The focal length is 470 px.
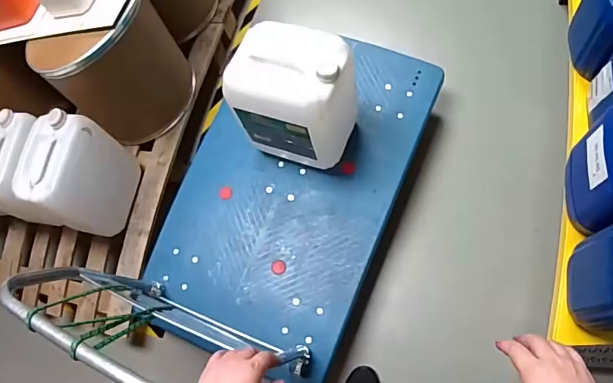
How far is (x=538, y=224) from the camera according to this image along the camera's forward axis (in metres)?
1.474

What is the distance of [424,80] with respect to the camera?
4.814 feet

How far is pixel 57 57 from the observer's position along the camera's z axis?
114.0cm

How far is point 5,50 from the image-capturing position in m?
1.285

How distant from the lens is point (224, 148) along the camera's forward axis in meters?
1.492

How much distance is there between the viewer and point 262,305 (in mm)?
1302

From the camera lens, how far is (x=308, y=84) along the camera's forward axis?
1036mm

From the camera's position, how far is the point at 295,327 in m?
1.267

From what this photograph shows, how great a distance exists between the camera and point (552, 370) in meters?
0.397
